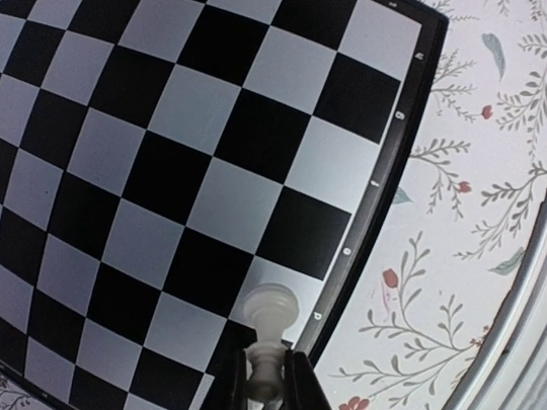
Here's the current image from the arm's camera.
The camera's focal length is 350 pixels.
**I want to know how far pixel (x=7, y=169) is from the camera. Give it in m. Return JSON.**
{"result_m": 0.14}

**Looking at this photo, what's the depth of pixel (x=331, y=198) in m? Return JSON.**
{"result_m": 0.14}

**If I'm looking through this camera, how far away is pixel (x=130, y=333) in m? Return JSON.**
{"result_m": 0.15}

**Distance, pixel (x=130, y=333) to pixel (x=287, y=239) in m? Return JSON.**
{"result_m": 0.09}

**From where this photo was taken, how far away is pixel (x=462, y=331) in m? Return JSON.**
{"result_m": 0.17}

